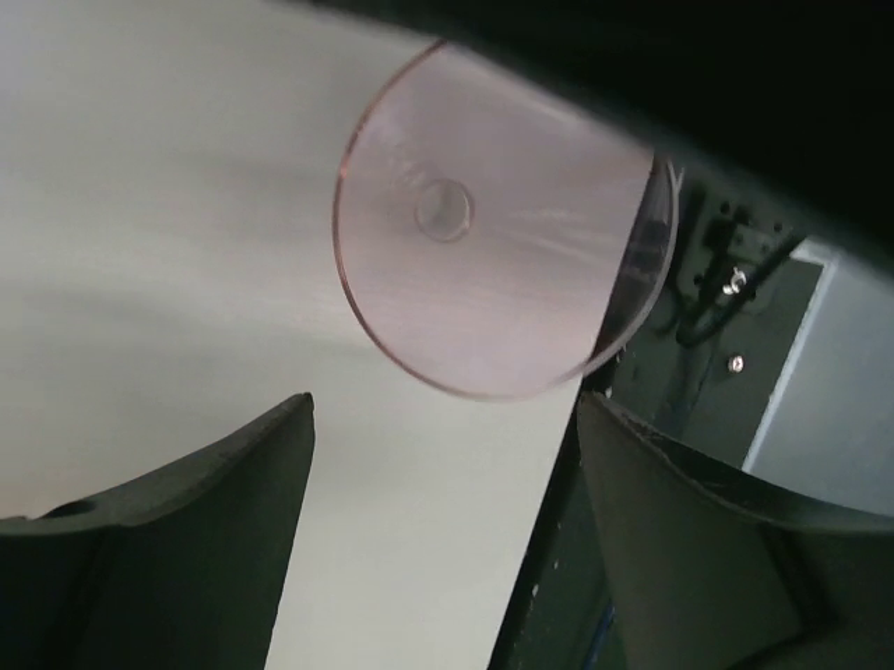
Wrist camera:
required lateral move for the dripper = right
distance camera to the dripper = 0.27 meters
